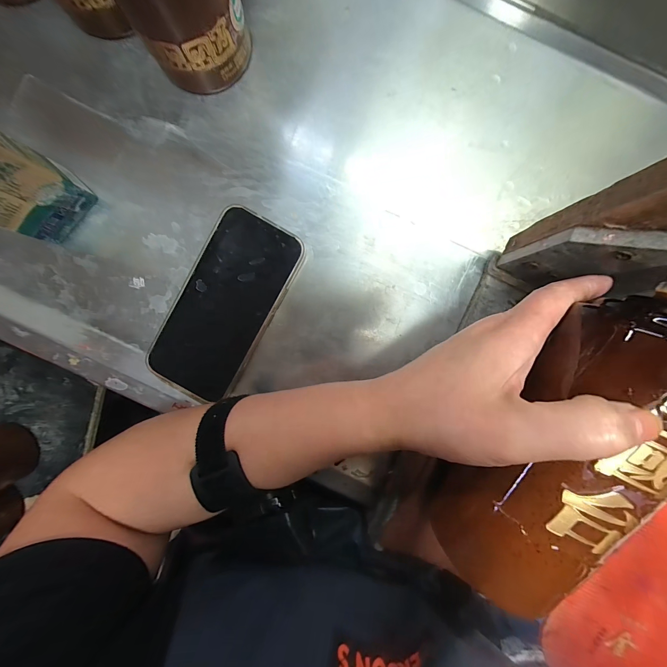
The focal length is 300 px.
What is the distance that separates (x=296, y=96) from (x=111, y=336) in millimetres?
263

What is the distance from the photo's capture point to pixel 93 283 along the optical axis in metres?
0.259

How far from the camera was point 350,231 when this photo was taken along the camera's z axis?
0.254 m

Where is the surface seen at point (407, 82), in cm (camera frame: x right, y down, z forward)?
(6.2, -21.1, 24.9)

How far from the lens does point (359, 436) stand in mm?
163

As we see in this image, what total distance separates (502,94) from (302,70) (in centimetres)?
16.8

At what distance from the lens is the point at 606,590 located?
0.255m

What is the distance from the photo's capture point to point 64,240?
0.257 m

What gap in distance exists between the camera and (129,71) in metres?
0.254

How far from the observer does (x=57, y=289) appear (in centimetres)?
25.9

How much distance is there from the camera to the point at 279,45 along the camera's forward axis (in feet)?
0.823

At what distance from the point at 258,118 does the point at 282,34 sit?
71mm

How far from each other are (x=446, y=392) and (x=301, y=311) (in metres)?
0.147

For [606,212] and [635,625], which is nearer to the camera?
[606,212]

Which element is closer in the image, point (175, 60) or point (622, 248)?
point (622, 248)

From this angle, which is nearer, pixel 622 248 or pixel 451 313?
pixel 622 248

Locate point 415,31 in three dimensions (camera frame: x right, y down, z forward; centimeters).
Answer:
(6.7, -24.9, 24.4)

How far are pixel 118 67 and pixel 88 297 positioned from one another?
199 millimetres

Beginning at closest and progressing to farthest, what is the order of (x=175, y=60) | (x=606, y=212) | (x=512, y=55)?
(x=606, y=212) → (x=175, y=60) → (x=512, y=55)

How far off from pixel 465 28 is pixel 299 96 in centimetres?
14.7

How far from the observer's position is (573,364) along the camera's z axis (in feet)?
0.497

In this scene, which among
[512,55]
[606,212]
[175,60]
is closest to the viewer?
[606,212]

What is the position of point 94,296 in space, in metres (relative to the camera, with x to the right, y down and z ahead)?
(-0.208, -0.032, 0.258)
